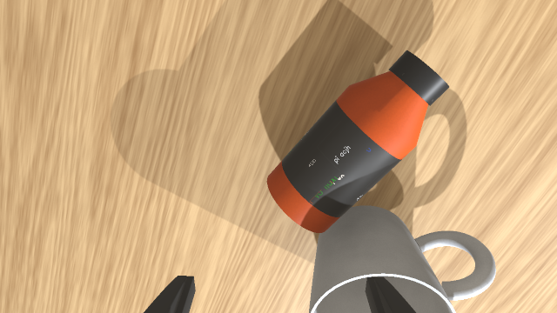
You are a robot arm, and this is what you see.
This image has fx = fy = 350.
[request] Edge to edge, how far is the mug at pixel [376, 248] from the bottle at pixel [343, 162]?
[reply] 0.8 cm
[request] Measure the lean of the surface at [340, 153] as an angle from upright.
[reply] 69°
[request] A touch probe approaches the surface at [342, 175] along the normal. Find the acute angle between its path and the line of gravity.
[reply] 1°
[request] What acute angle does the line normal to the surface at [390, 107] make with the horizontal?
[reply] 56°
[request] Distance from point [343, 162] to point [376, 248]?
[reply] 5.4 cm
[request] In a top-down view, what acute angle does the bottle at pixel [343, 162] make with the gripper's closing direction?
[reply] 51°
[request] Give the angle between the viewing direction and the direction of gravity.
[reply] 22°
